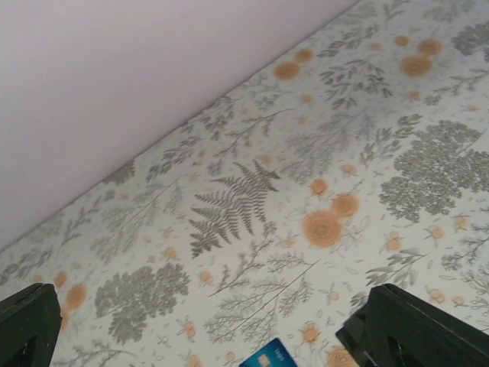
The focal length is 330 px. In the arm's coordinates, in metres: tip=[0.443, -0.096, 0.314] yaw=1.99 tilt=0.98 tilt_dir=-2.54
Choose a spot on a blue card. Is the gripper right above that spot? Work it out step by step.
Blue card: at (272, 351)
Spot straight below the gripper: (289, 350)
Gap right in the image ≈ -0.019 m
Gap up in the image ≈ 0.000 m
Image right, in the arm's axes = (cos(yaw), sin(yaw)) = (cos(1.99), sin(1.99)) = (-0.407, 0.913)
Image up, in the arm's axes = (-sin(yaw), cos(yaw)) = (-0.913, -0.407)
Move = gap right * image right + gap up * image up = -0.019 * (-0.407, 0.913) + 0.000 * (-0.913, -0.407) = (0.008, -0.017) m
New position = tip + move = (0.443, -0.096) + (0.008, -0.017) = (0.451, -0.113) m
Distance to move = sqrt(0.008^2 + (-0.017)^2) = 0.019 m
Lined up (within 0.02 m)? 0.019 < 0.02, so yes
